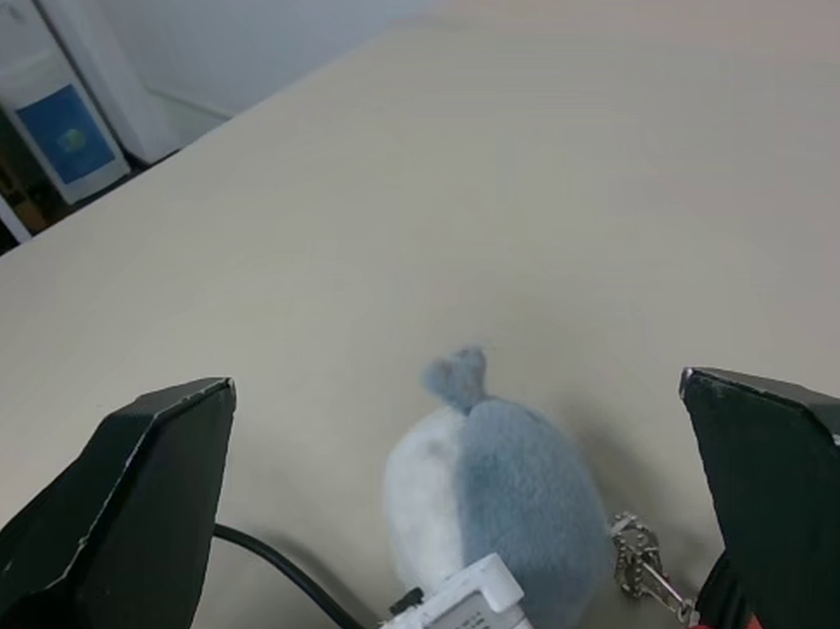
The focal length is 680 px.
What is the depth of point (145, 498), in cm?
6.9
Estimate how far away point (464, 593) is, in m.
0.162
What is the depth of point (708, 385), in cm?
9.6
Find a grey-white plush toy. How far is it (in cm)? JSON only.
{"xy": [499, 502], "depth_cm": 18.7}
